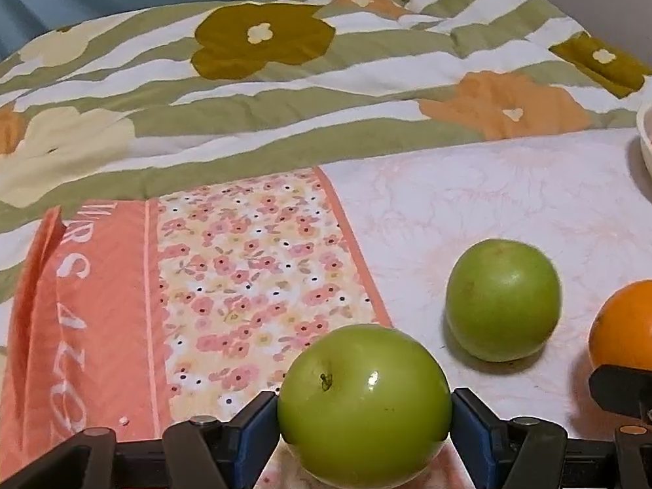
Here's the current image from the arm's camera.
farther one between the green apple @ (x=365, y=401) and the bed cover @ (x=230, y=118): The bed cover.
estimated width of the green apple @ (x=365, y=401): 1.9 inches.
